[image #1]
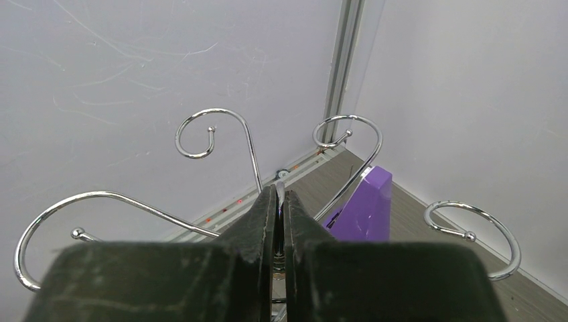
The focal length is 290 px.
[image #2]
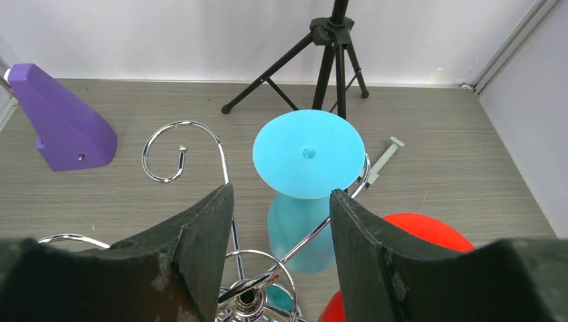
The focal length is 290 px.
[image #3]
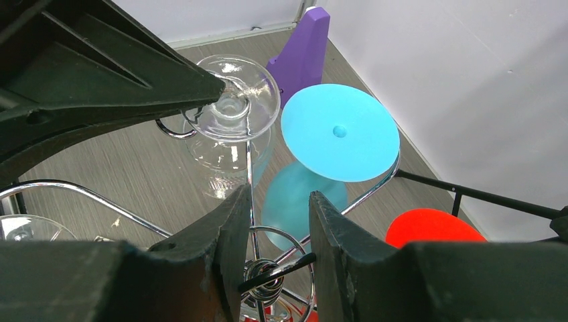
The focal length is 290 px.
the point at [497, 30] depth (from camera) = 18.9 inches
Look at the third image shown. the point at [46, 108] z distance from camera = 4.4 inches
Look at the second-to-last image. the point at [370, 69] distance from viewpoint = 28.8 inches
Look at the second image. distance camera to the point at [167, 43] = 25.4 inches
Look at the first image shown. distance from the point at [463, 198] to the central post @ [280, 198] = 21.6 inches
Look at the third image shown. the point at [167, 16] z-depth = 24.8 inches
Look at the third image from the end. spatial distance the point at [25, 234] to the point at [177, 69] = 11.3 inches
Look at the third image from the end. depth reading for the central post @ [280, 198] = 5.1 inches
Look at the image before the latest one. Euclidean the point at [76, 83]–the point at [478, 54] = 38.7 inches
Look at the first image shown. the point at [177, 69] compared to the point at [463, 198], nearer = the point at [177, 69]
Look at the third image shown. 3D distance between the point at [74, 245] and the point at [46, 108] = 4.3 inches
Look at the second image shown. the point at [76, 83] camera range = 27.0 inches
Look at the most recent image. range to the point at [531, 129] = 19.2 inches
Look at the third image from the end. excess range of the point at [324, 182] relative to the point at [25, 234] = 10.5 inches
